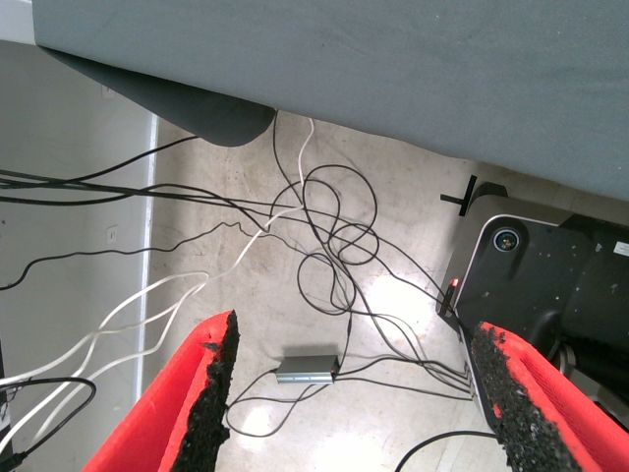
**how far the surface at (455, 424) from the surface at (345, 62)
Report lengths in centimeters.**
approximately 147.6 cm

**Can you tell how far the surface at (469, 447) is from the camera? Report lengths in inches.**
approximately 55.7 in

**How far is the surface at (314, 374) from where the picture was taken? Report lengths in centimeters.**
approximately 134.8 cm

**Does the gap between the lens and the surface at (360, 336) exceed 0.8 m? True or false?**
true

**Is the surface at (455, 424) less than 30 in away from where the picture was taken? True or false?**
false

